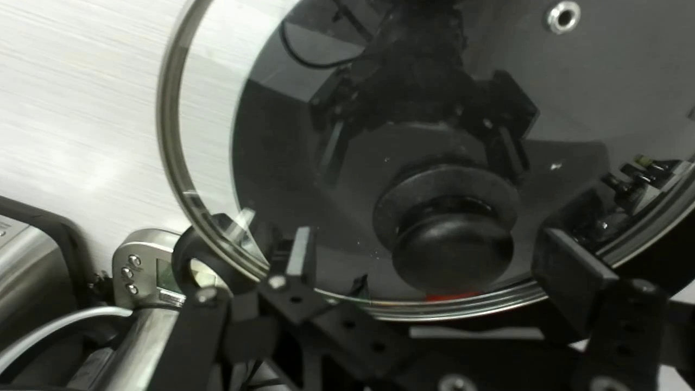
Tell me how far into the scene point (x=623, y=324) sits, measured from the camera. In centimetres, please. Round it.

9 centimetres

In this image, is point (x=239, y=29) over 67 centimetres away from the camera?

no

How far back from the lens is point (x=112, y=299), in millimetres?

470 millimetres

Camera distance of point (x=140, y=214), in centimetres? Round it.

40 centimetres

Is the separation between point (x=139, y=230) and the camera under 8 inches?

no

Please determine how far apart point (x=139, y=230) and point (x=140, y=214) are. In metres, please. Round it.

0.02 metres

